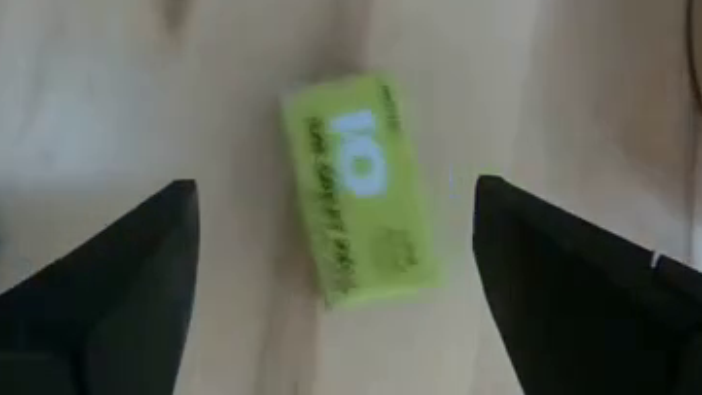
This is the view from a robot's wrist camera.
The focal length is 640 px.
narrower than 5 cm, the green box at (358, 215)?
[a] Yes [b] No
[a]
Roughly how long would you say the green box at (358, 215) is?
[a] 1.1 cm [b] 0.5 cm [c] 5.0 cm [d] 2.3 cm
[c]
